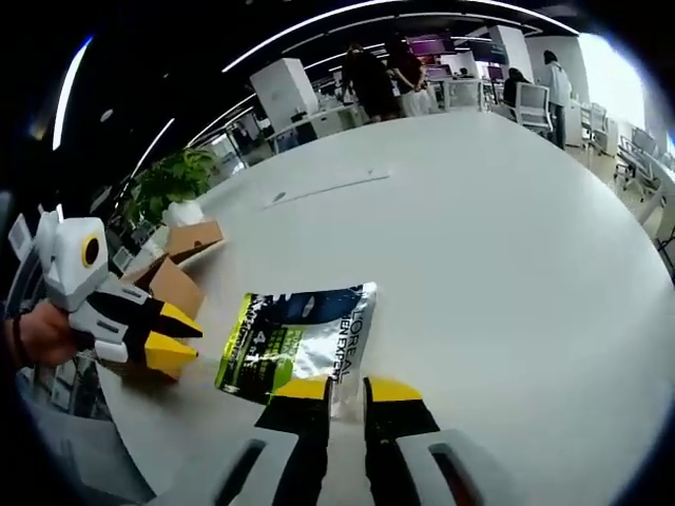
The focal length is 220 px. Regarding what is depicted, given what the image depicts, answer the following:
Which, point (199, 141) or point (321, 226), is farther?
point (199, 141)

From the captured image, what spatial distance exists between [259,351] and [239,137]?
21.070ft

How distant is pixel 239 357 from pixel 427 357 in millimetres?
176

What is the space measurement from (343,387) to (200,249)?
37.5 cm

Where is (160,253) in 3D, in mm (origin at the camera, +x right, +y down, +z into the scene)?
(-722, -72, 642)

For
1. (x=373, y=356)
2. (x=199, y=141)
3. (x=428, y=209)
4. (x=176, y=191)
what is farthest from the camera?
(x=199, y=141)

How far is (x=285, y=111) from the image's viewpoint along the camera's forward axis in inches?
160.88

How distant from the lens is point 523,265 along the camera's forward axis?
0.523 ft

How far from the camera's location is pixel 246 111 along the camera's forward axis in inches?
166.56

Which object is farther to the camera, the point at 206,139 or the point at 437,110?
the point at 206,139

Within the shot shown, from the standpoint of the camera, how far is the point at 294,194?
1.466 ft

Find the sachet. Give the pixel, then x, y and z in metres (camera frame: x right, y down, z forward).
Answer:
(299, 339), at (-0.043, 0.060, 0.189)

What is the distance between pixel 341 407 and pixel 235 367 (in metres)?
0.119

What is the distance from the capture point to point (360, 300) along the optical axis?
0.198 metres

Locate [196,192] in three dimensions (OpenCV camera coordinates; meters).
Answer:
(-0.513, -0.272, 0.601)

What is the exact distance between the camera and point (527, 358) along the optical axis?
110 mm

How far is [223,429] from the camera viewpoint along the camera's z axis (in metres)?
0.144

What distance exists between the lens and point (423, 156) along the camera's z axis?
383 millimetres
